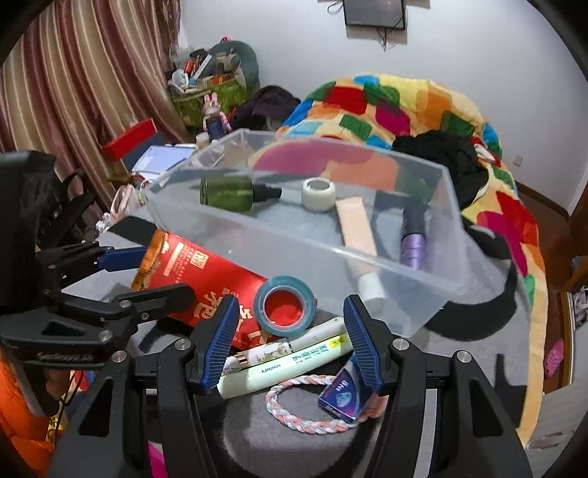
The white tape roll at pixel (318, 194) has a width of 38mm.
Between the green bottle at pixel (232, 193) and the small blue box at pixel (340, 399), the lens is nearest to the small blue box.
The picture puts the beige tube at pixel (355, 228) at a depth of 214mm.
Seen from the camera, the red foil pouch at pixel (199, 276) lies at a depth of 147mm.
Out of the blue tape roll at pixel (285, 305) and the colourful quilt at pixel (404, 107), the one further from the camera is the colourful quilt.
